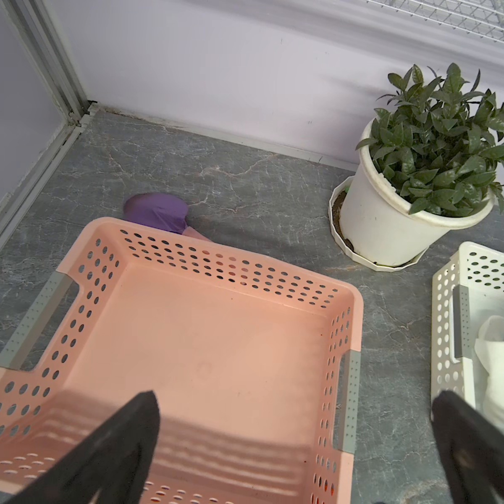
Input: If this image were split down the middle into two tiles, which tile would lack the potted plant, right or left?
Output: Left.
Input: To tow the plant pot @ (388, 235) toward the nearer side edge of the picture, do you pull it right?
Output: Yes.
